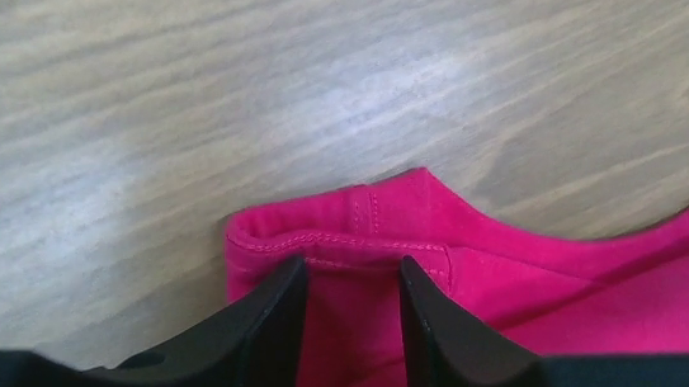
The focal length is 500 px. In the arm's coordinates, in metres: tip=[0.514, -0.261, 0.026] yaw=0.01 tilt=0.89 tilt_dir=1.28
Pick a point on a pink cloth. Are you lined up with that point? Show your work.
Pink cloth: at (684, 286)
Going straight down, the gripper lands at: (347, 257)
Gap right in the picture ≈ 0.129 m
Gap up in the picture ≈ -0.017 m
Picture right, in the arm's axes = (cos(yaw), sin(yaw)) = (cos(0.01), sin(0.01)) = (1.000, 0.010)
Picture up, in the arm's axes = (-sin(yaw), cos(yaw)) = (-0.010, 1.000)
Move = gap right × picture right + gap up × picture up = 0.129 × (1.000, 0.010) + (-0.017) × (-0.010, 1.000) = (0.129, -0.016) m
Target = tip + move = (0.514, -0.261) + (0.129, -0.016) = (0.643, -0.277) m
Length of the move = √(0.129² + (-0.016)²) = 0.130 m
Lined up (within 0.02 m)? 0.130 ≥ 0.02, so no
